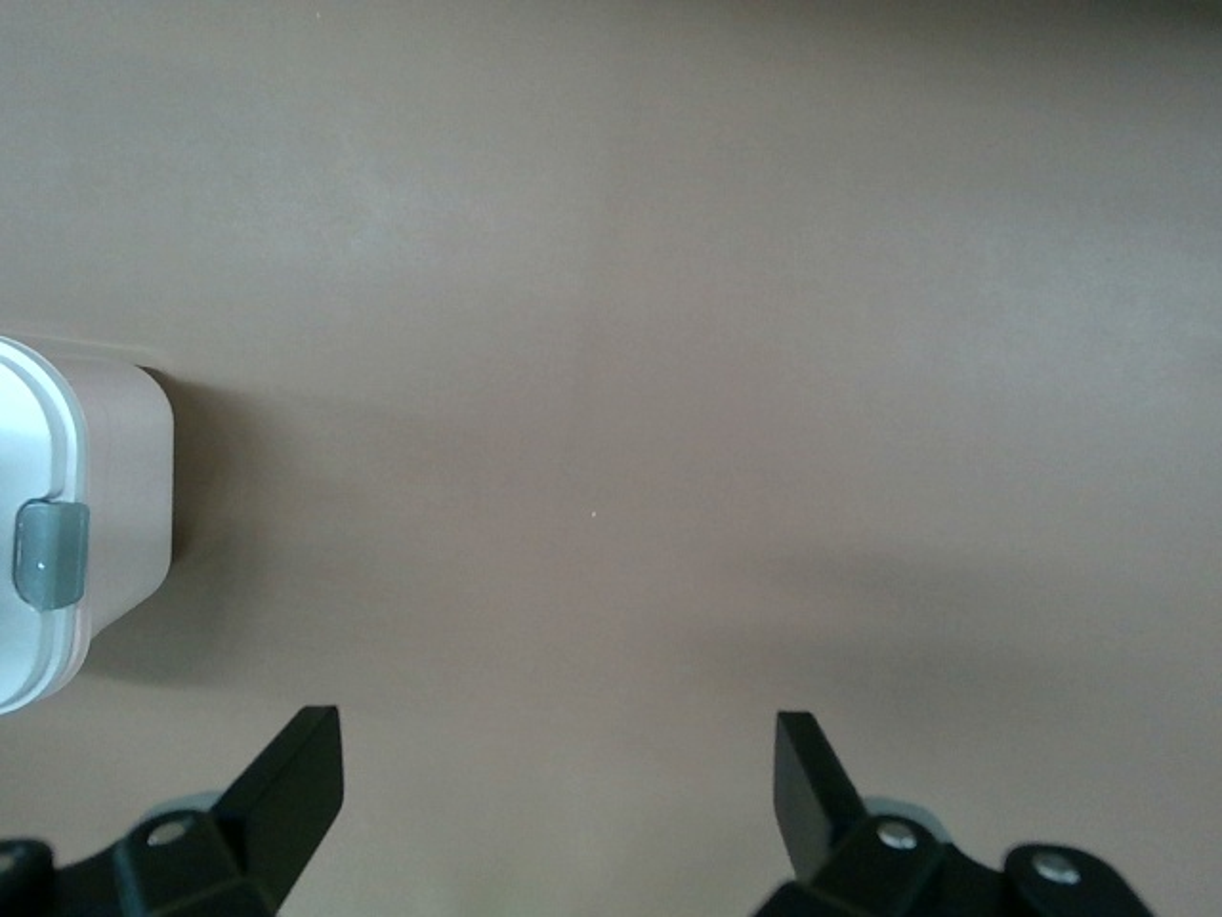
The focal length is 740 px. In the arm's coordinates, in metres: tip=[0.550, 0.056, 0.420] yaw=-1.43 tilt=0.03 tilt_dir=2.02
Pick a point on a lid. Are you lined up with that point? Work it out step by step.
Lid: at (44, 514)
Where the gripper would land: (611, 471)
Gap right in the picture: about -0.327 m
Gap up in the picture: about 0.000 m
Picture right, in the arm's axes = (cos(yaw), sin(yaw)) = (cos(-1.43), sin(-1.43)) = (0.140, -0.990)
Picture up, in the arm's axes = (-sin(yaw), cos(yaw)) = (0.990, 0.140)
Move = gap right * picture right + gap up * picture up = -0.327 * (0.140, -0.990) + 0.000 * (0.990, 0.140) = (-0.046, 0.324) m
Target = tip + move = (0.550, 0.056) + (-0.046, 0.324) = (0.504, 0.380) m
Length of the move = sqrt((-0.046)^2 + 0.324^2) = 0.327 m
Lined up (within 0.02 m)? 0.327 >= 0.02, so no
